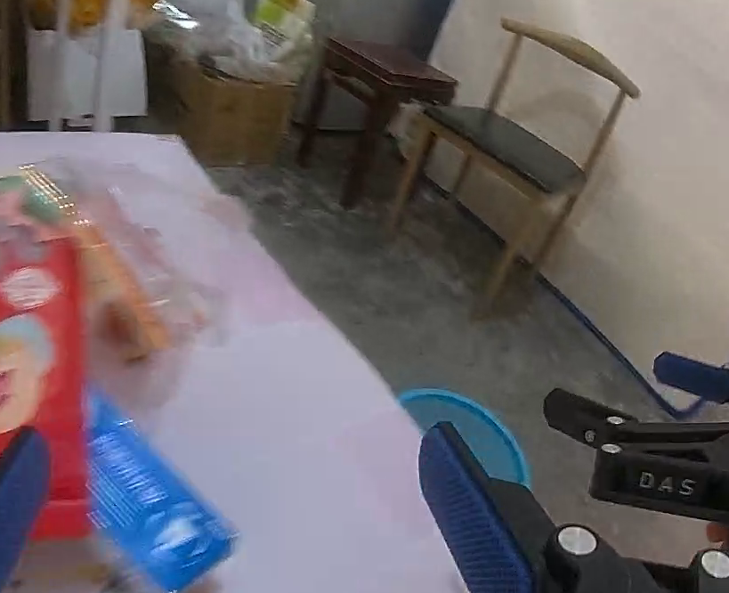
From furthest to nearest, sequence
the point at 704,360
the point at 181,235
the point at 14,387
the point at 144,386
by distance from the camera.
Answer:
the point at 704,360, the point at 181,235, the point at 144,386, the point at 14,387

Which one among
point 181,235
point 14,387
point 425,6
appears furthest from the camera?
point 425,6

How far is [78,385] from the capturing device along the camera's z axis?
222 mm

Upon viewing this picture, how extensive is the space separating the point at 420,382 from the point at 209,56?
1110mm

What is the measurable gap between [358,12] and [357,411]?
1717mm

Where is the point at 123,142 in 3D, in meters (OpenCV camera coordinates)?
(-0.272, -0.180, 0.571)

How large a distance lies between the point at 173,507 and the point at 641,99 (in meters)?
1.594

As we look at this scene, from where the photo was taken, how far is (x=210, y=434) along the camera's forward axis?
12.59 inches

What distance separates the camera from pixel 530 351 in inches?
54.42

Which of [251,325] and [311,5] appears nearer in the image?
[251,325]

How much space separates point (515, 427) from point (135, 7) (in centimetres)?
163.3

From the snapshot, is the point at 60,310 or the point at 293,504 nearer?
the point at 60,310

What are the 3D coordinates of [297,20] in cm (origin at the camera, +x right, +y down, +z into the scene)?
(-18.7, -93.0, 168.2)

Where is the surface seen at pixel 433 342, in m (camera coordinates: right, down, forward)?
(0.162, 0.105, 1.273)

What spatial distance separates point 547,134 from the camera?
1.604 metres

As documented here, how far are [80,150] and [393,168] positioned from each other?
60.68 inches

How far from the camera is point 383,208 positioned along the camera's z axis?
1704 mm

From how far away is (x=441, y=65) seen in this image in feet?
6.114

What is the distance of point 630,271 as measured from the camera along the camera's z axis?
4.820ft

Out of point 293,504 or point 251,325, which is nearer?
point 293,504

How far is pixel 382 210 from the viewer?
168.9 cm

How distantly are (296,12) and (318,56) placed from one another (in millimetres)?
176

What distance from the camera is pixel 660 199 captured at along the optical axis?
4.506 ft
